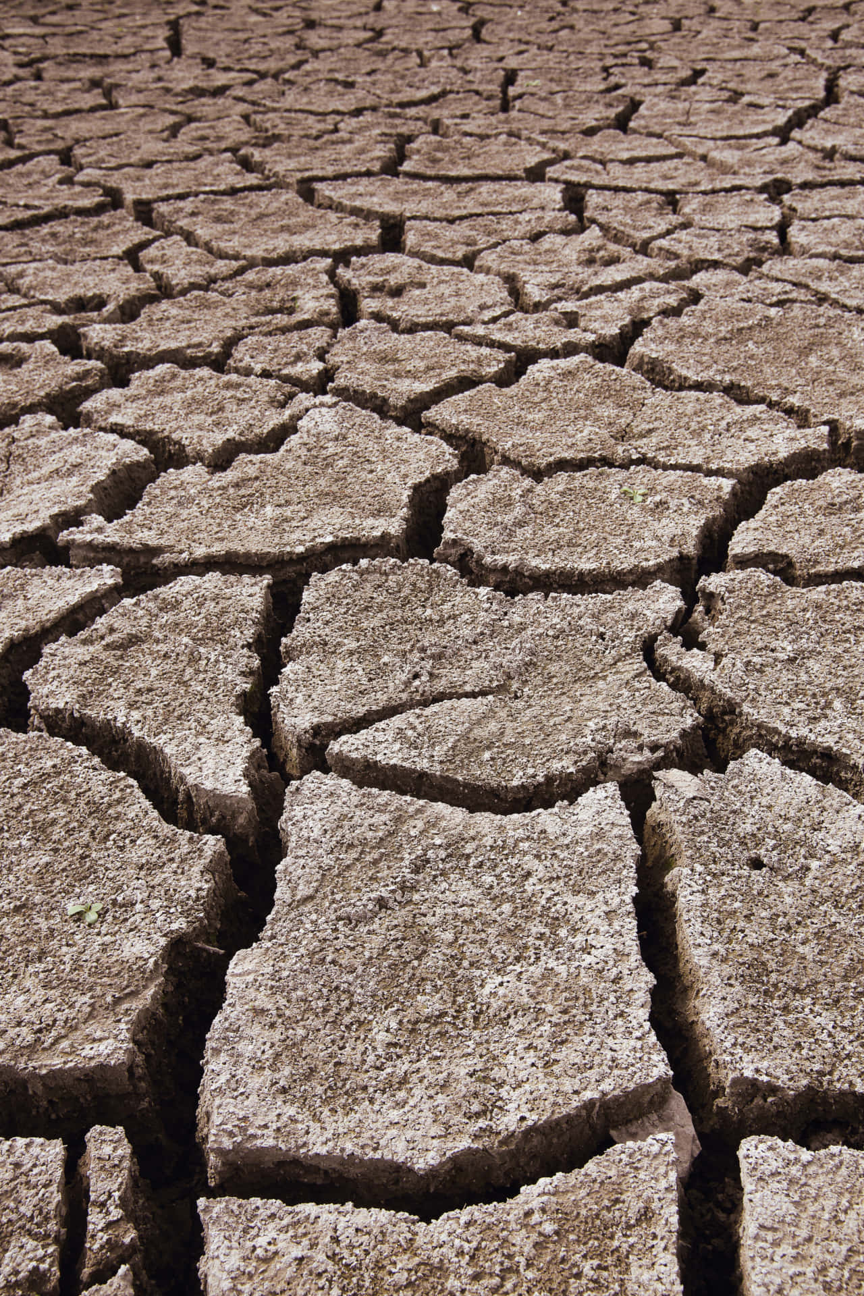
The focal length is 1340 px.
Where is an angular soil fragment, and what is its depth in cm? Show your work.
Location: (460, 1011)
Edge pixels: (200, 1128), (635, 883)
Span in the image = √((635 − 200)² + (1128 − 883)²) = 499 px
Real span ≈ 20.0 cm
Depth = focal length × real span / span in the image = 1340 × 20.0 / 499 = 53.7 cm
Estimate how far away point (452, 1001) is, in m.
0.541
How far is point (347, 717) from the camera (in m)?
0.666
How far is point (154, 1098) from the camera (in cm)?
53.3
